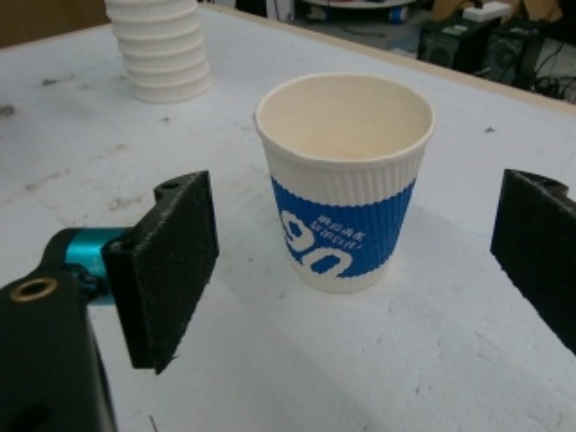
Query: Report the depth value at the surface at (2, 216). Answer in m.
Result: I'd estimate 0.270 m.
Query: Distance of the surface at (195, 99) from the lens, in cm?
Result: Roughly 38.6 cm.
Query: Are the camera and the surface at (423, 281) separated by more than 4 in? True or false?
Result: true
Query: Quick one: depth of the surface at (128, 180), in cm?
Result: 29.1 cm or so.
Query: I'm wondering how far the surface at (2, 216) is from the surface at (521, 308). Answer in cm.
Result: 31.7 cm or so.
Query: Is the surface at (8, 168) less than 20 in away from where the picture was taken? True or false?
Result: true
